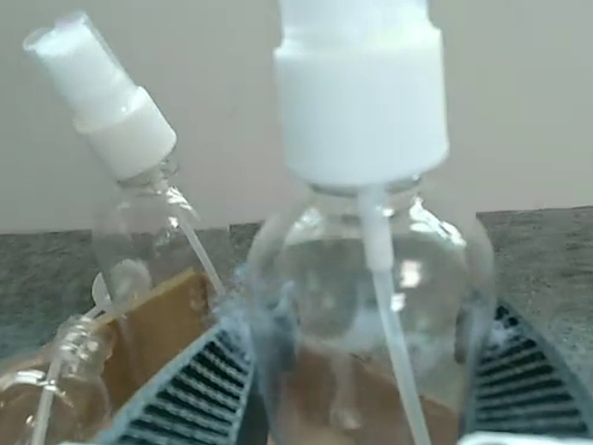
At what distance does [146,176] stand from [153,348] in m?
0.077

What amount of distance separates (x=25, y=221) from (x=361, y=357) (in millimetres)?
320

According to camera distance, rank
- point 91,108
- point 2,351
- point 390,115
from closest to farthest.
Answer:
1. point 390,115
2. point 91,108
3. point 2,351

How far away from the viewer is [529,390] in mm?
84

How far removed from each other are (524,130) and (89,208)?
0.870ft

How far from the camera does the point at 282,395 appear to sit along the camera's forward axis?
0.332ft

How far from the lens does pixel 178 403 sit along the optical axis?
3.65 inches

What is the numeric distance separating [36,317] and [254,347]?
214mm

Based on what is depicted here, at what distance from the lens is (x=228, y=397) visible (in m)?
0.096

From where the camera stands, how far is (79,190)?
339 mm

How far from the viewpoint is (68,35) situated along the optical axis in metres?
0.136

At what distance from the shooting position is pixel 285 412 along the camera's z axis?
0.335ft

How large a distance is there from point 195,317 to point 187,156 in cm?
14.0

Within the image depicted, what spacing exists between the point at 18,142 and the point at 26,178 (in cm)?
2.3

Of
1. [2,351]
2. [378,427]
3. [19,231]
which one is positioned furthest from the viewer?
[19,231]

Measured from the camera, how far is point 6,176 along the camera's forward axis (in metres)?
0.338

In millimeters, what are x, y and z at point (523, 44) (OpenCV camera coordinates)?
(117, -91, 273)

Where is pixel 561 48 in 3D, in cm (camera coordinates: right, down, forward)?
(13.7, -9.0, 27.3)

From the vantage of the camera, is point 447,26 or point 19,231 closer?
point 447,26

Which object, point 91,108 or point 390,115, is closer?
point 390,115

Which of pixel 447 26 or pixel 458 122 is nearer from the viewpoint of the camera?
pixel 447 26

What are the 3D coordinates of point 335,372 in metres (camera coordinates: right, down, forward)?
(0.007, 0.027, 0.096)

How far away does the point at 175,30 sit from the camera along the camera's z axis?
0.934ft
